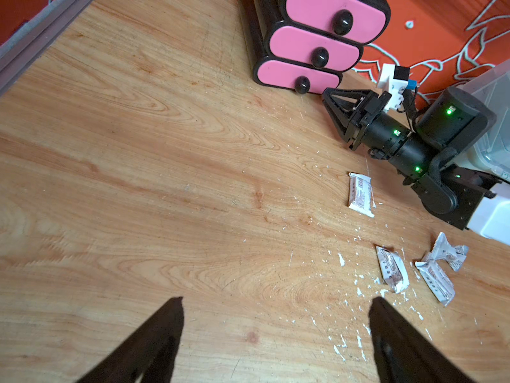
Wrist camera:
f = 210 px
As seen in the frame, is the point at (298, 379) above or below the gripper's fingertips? below
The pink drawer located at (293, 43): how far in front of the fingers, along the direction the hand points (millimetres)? 356 millimetres
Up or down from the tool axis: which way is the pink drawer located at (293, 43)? up
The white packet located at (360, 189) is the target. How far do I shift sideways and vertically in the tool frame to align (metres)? right: 0.166 metres, down: 0.101 metres
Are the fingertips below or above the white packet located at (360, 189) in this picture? below
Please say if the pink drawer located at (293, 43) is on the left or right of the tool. right
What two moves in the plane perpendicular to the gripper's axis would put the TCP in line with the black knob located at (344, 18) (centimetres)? right: 10.6 centimetres, up: 15.4 centimetres
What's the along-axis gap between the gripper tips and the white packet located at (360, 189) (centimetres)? 29.7 centimetres
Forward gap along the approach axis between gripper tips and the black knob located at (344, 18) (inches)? 13.0 inches
